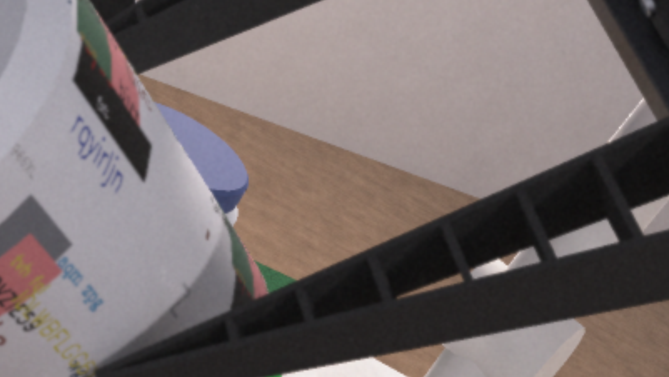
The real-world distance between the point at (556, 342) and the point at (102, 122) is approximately 52.7 cm.
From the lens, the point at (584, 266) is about 26.2 cm away.
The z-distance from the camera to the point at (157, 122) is 29.1 cm.
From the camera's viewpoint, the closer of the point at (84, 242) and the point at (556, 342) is the point at (84, 242).
